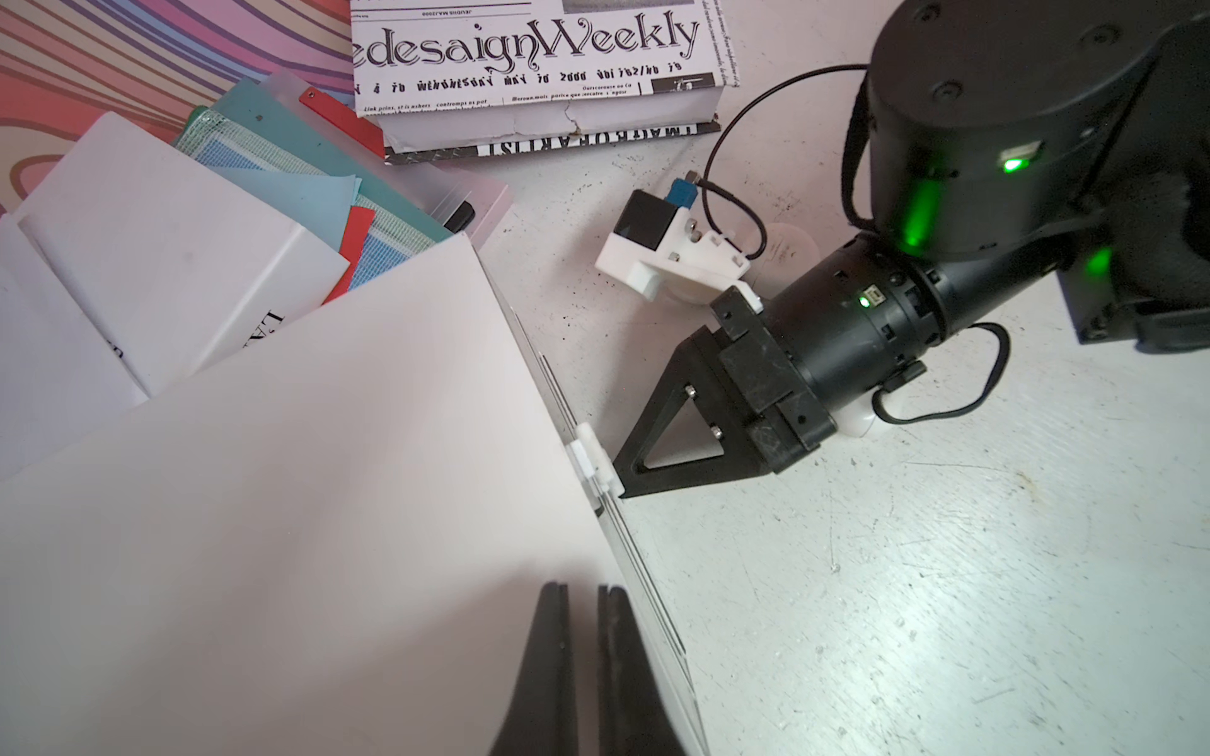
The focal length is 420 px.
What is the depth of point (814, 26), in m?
0.358
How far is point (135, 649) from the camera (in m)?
0.108
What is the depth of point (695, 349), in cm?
19.5
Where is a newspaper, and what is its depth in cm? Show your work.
Location: (438, 56)
Edge pixels: (352, 58), (729, 38)
Span in pixels = sqrt((729 - 352)**2 + (58 - 38)**2) = 378 px
Actual span ~ 25.2 cm
Depth = focal length * actual span / span in pixels = 420 * 25.2 / 378 = 28.0 cm
